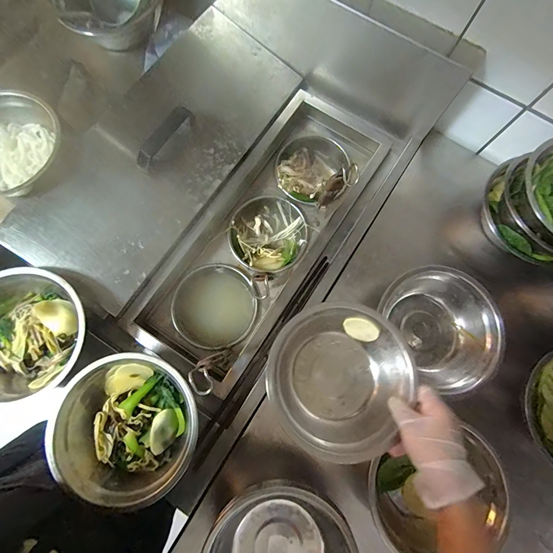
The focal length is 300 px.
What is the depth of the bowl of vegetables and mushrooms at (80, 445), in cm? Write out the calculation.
Edges: (121, 353), (122, 511)
True size ≈ 23.0 cm
Apparent size = √((122 - 121)² + (511 - 353)²) = 158 px
Depth = focal length × true size / apparent size = 300 × 23.0 / 158 = 43.7 cm
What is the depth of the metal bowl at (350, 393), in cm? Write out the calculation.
Edges: (340, 302), (340, 464)
True size ≈ 22.6 cm
Apparent size = 464 - 302 = 162 px
Depth = focal length × true size / apparent size = 300 × 22.6 / 162 = 41.9 cm
